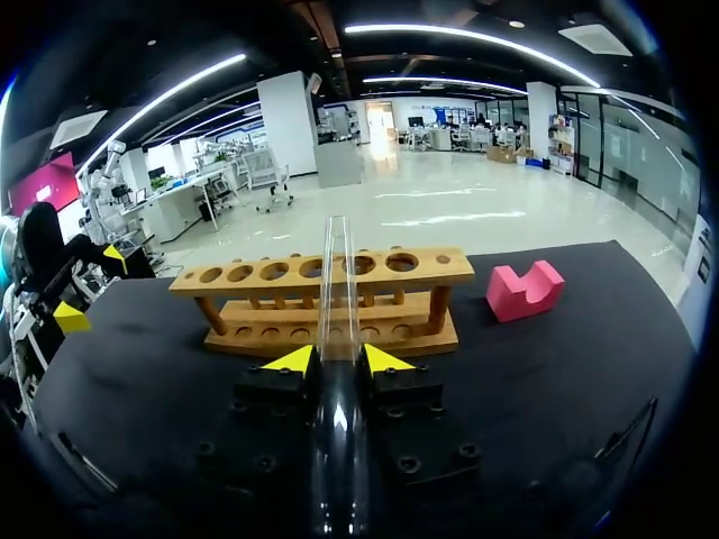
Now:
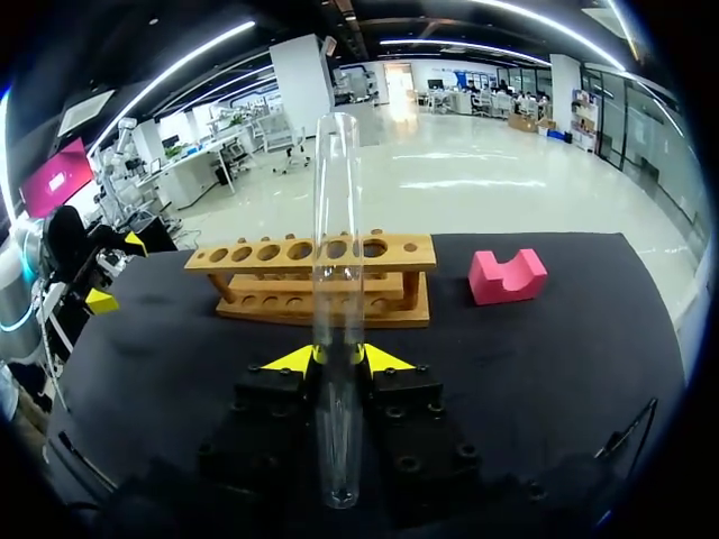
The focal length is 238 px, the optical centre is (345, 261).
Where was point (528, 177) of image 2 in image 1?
[509, 207]
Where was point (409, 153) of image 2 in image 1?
[391, 191]
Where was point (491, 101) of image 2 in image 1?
[470, 136]
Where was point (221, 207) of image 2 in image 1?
[204, 243]
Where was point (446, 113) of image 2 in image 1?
[426, 151]
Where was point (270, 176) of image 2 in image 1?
[253, 215]
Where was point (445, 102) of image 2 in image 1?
[425, 139]
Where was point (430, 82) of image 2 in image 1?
[411, 120]
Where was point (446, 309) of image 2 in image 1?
[471, 330]
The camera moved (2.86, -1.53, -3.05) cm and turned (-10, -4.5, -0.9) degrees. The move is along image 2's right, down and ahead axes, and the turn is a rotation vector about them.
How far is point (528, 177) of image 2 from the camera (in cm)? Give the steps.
In image 1: (509, 207)
Lens distortion: too large to triangulate
Depth by eye: about 212.5 cm
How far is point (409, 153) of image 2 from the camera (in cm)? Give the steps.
In image 1: (391, 191)
Lens distortion: too large to triangulate
Depth by eye: about 294.2 cm
